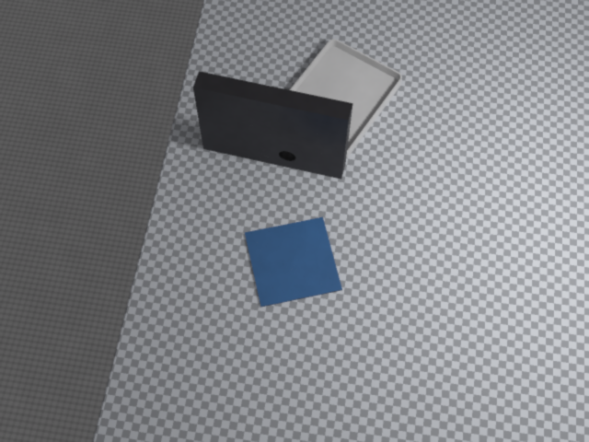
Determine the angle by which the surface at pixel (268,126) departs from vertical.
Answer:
0°
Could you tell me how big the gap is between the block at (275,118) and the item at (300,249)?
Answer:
2.5 inches
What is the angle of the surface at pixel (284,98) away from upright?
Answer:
90°
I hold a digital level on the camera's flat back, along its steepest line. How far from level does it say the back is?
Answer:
26°
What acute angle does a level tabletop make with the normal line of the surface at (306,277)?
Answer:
90°
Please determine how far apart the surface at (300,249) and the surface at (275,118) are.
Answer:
6.9 inches
